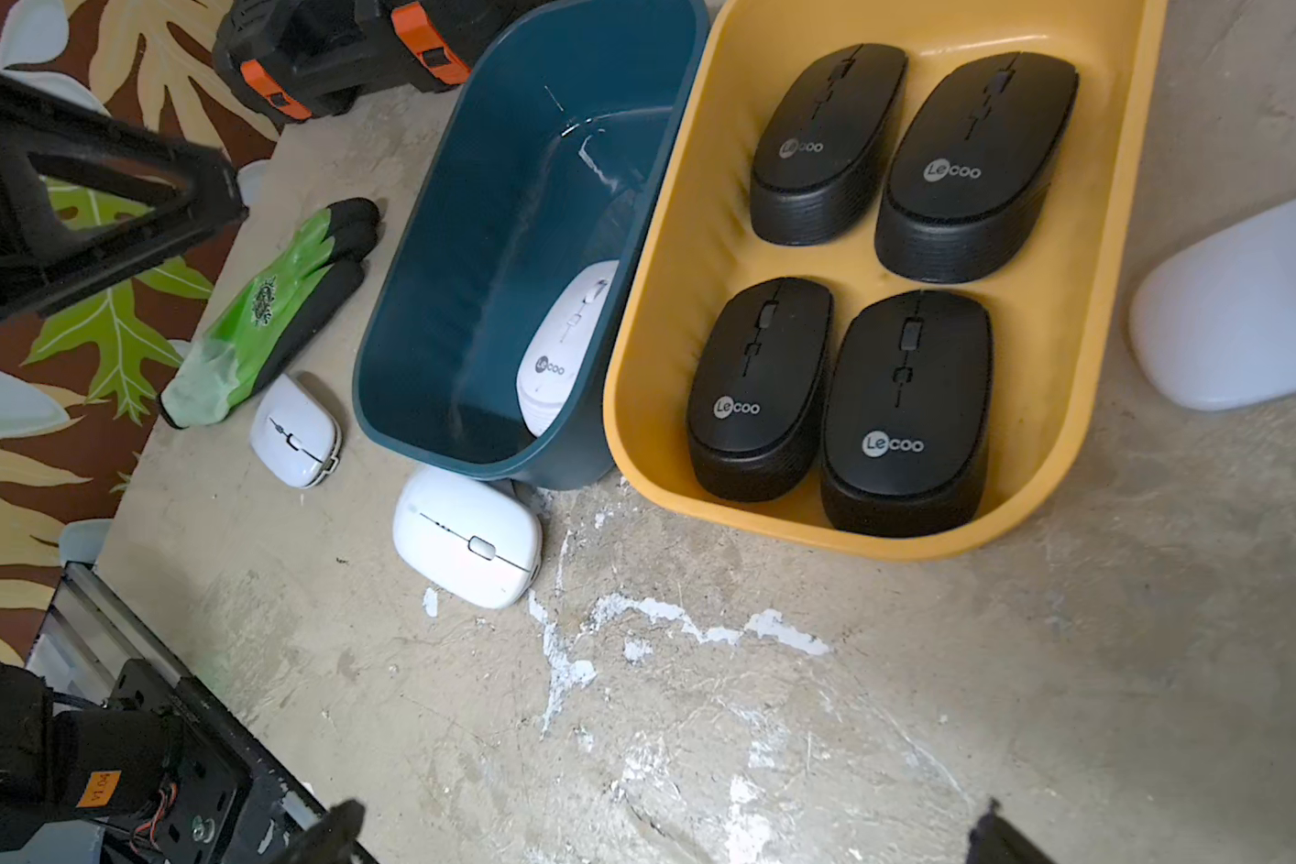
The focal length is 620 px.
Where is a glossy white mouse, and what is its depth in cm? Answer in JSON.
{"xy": [549, 372], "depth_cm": 31.3}
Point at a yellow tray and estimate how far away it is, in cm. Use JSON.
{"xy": [1069, 5], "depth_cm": 24.4}
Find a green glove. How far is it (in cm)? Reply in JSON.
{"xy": [237, 356], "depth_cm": 52.4}
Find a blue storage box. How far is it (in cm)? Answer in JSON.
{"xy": [537, 200], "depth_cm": 39.8}
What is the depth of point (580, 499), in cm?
32.7
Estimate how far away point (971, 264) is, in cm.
24.0
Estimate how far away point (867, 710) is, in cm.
23.5
